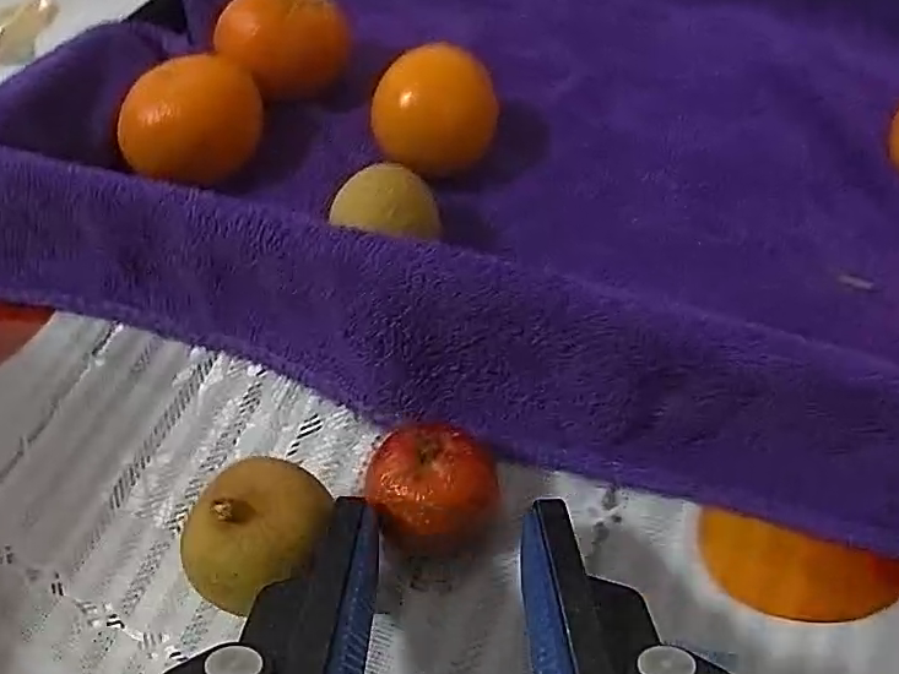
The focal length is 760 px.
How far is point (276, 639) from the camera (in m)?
0.085
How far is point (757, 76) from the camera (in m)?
0.217
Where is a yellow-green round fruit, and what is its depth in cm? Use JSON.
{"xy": [260, 521], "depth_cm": 11.8}
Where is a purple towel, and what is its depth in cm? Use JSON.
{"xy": [730, 354], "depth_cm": 11.2}
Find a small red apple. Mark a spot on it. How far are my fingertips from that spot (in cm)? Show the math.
Where the fingertips would meet: at (454, 538), depth ≈ 12.9 cm
Small red apple: at (431, 477), depth ≈ 12.4 cm
Forward = object depth - fingertip depth = 12.4 - 12.9 = -0.5 cm
Right of the fingertips ≈ -0.4 cm
Down from the fingertips ≈ -1.2 cm
Straight-line distance = √(forward² + right² + down²) = √((-0.5)² + (-0.4)² + (-1.2)²) = 1.4 cm
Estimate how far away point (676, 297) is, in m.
0.161
